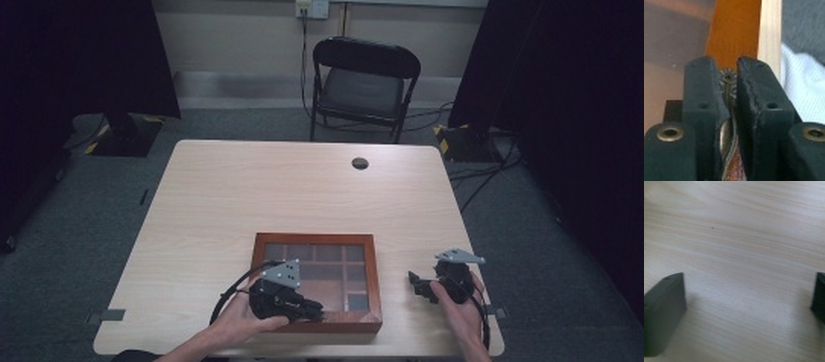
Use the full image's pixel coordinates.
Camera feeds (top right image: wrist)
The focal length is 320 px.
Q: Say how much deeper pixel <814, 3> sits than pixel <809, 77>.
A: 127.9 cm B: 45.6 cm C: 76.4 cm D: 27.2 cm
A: A: 127.9 cm
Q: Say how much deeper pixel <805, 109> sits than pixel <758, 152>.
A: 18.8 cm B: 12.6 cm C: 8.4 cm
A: A: 18.8 cm
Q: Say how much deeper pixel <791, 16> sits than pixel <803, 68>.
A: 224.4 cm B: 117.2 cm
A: B: 117.2 cm
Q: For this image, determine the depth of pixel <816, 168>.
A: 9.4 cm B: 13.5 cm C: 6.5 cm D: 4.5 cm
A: C: 6.5 cm
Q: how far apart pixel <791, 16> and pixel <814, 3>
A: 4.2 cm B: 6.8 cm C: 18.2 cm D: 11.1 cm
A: C: 18.2 cm
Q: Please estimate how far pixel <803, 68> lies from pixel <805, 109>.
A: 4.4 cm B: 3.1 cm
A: A: 4.4 cm
